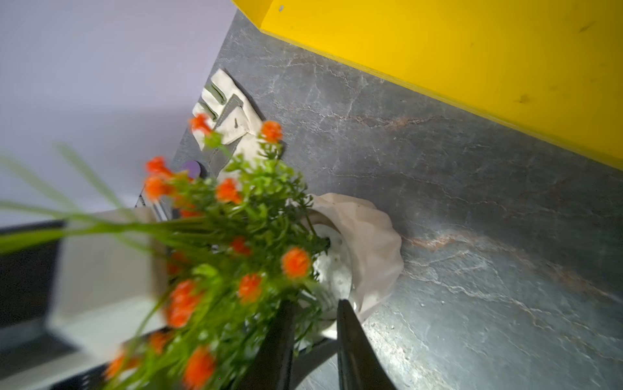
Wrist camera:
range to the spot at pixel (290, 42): 31.6 centimeters
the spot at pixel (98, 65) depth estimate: 36.2 centimeters
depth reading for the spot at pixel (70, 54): 33.9 centimeters
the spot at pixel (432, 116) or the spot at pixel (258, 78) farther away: the spot at pixel (258, 78)
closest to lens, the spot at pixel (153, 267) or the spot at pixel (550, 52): the spot at pixel (153, 267)
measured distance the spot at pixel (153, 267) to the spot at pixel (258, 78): 33.9 centimeters
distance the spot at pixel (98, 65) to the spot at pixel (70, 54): 3.2 centimeters
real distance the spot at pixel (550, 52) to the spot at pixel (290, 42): 27.9 centimeters
